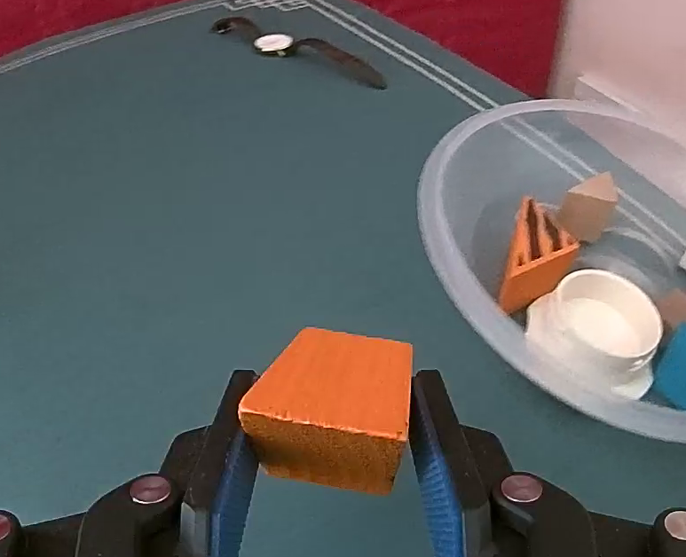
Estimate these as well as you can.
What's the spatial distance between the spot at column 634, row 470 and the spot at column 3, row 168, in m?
around 0.394 meters
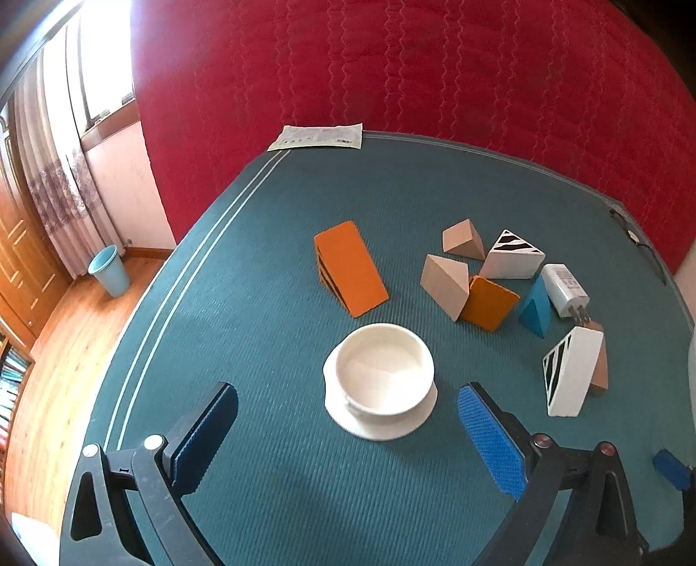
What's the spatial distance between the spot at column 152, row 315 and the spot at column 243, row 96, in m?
around 0.479 meters
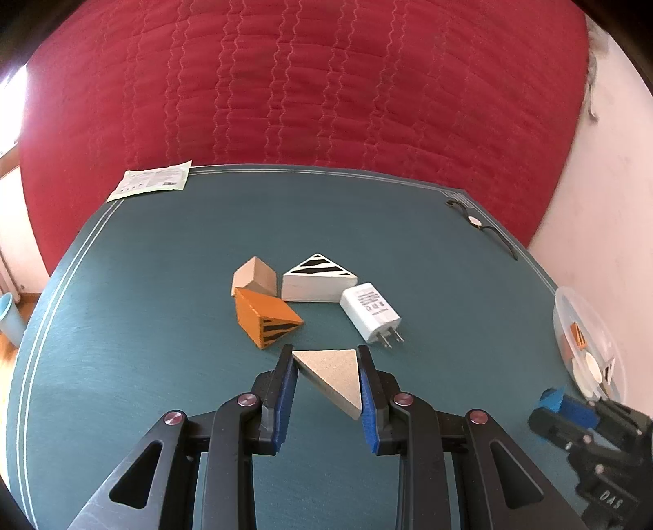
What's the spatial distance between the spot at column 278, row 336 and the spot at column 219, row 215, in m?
around 0.189 meters
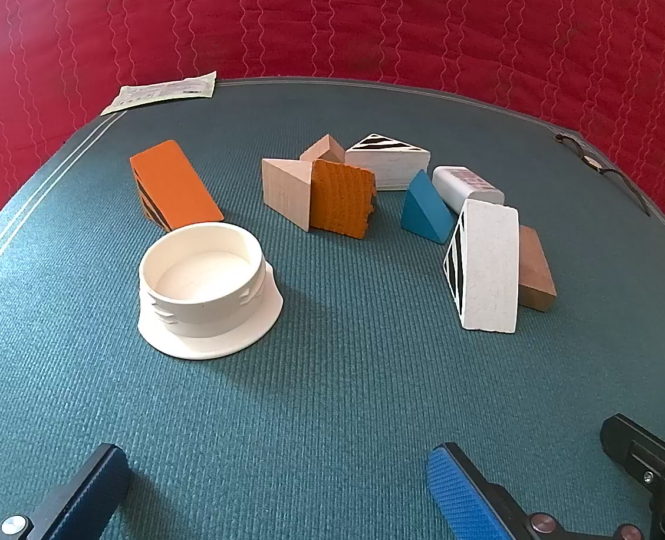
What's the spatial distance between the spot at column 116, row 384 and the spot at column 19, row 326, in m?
around 0.076 meters
